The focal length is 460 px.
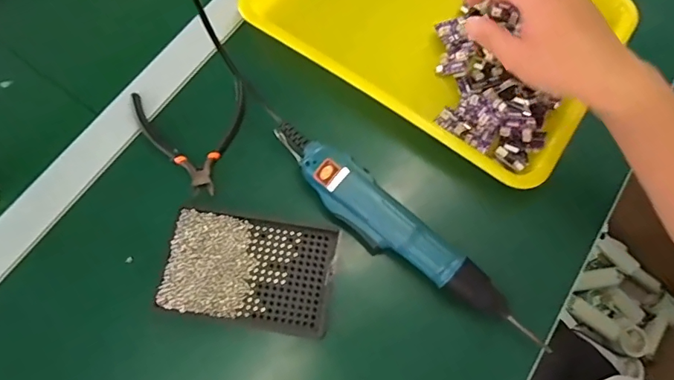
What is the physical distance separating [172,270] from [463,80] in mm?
316

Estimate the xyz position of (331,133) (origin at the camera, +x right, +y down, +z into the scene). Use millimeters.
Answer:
(-6, -60, 490)

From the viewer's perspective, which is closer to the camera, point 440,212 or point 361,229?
point 361,229

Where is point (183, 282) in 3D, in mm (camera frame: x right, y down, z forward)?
(-120, 72, 358)

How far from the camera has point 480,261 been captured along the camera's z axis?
0.47m

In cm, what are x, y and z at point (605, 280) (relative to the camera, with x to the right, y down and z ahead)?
(59.4, 20.0, 101.4)

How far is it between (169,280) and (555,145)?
34.8 cm

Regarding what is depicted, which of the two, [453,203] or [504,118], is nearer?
[504,118]

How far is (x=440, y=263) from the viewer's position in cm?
37.0

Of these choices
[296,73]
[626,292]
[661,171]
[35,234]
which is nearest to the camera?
[661,171]

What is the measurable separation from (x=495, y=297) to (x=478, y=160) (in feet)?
0.38

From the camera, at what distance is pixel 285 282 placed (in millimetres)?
373

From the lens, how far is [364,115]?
481 mm

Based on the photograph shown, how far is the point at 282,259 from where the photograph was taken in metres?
0.38

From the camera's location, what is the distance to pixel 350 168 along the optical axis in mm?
389

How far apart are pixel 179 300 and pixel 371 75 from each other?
10.92 inches

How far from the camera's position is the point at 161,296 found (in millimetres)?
355

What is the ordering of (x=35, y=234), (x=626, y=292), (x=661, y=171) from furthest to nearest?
(x=626, y=292), (x=35, y=234), (x=661, y=171)

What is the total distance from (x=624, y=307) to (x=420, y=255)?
3.161ft

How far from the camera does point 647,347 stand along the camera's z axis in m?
1.02

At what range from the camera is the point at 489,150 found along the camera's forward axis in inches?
16.35

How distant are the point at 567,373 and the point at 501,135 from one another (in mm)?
267

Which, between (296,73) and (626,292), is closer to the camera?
(296,73)
